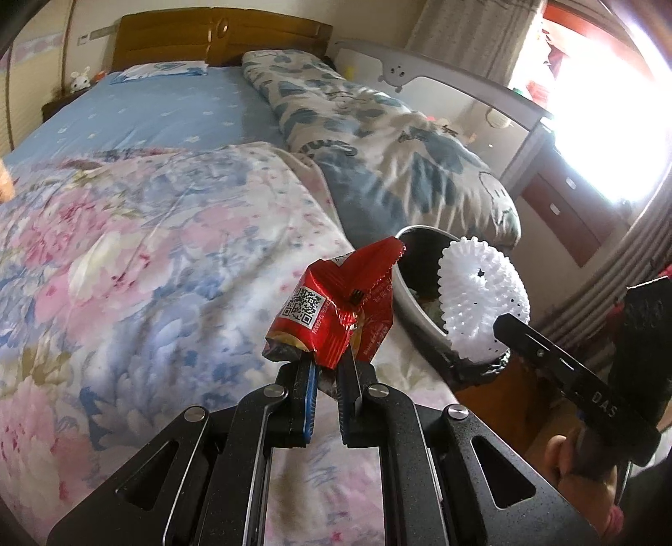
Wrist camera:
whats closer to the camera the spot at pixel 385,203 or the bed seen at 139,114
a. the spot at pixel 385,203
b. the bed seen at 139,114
a

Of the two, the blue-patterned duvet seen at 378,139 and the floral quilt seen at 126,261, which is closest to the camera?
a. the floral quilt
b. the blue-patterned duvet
a

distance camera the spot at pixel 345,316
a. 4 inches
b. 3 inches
a

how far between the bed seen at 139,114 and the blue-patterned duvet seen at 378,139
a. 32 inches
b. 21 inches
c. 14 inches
a

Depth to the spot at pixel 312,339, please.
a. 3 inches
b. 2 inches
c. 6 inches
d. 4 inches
d

